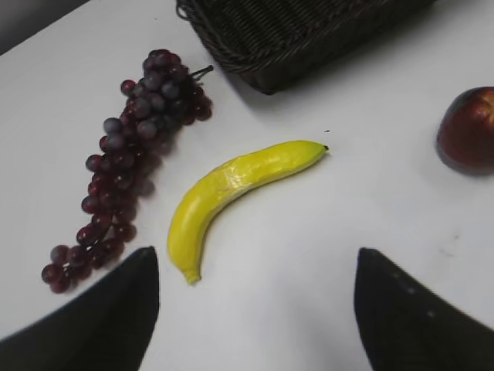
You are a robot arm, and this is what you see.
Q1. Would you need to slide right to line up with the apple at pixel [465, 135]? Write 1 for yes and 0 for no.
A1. 1

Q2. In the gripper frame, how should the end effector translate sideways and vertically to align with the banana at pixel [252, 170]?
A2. 0.2 cm to the right; 5.5 cm down.

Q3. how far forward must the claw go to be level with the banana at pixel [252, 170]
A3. Approx. 23.7 cm.

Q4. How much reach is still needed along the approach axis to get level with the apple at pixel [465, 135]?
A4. Approx. 20.8 cm.

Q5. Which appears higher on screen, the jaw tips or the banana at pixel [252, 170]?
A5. The banana at pixel [252, 170].

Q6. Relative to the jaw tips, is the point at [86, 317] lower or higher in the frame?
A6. Lower.

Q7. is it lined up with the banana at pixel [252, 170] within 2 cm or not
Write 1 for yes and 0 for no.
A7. 0

